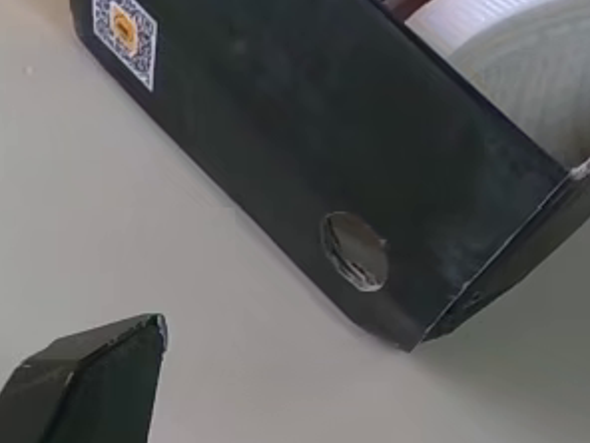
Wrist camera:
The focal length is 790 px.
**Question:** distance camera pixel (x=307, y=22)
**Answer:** 0.155 m

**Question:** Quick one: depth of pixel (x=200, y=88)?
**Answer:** 0.188 m

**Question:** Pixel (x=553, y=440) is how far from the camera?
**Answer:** 0.184 m

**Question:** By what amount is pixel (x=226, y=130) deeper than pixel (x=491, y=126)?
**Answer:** 0.052 m

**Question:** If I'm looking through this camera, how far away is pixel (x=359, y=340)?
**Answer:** 0.188 m

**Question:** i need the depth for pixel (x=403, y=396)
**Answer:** 0.182 m

